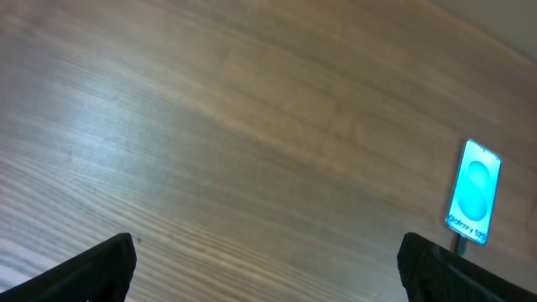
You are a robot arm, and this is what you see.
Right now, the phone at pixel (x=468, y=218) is 411 millimeters from the gripper tips.
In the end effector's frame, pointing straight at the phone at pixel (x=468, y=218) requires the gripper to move down.
